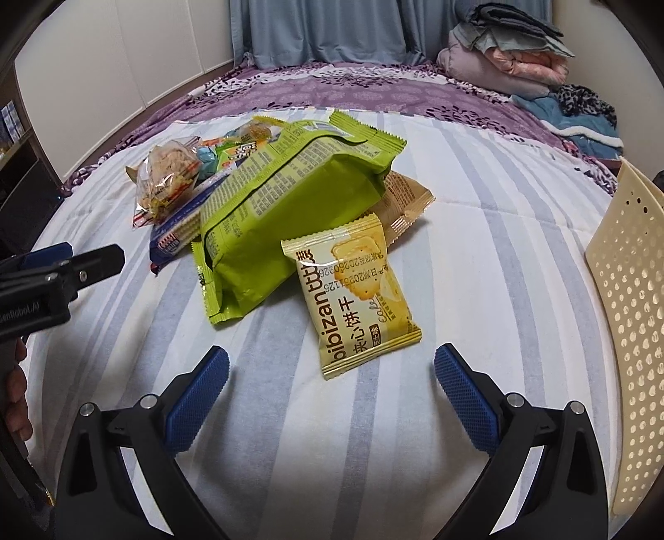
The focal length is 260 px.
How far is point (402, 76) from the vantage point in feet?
2.707

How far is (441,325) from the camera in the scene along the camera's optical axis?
0.132 m

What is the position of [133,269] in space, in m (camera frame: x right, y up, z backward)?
(-0.178, 0.004, -0.179)

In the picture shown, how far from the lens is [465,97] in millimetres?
689

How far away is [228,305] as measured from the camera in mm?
143

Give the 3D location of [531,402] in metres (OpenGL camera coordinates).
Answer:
(0.112, -0.072, -0.096)

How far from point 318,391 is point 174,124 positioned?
0.863 m

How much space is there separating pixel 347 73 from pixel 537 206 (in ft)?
3.320

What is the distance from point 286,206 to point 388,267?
0.192 feet

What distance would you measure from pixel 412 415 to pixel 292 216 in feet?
0.374

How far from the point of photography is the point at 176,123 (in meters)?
0.594

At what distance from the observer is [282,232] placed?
0.128 metres

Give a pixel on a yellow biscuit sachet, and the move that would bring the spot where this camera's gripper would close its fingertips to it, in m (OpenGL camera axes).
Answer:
(357,291), offset (0.011, 0.028, 0.009)

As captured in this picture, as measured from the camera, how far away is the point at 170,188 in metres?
0.162

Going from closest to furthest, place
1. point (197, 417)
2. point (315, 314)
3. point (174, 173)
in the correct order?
point (197, 417)
point (315, 314)
point (174, 173)

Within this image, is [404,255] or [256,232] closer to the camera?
[256,232]

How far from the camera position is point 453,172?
0.748ft

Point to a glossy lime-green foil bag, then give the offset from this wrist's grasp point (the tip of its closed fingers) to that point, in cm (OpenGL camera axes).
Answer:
[291, 216], offset (-2.1, 6.5, 0.5)

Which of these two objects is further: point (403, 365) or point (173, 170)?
point (173, 170)
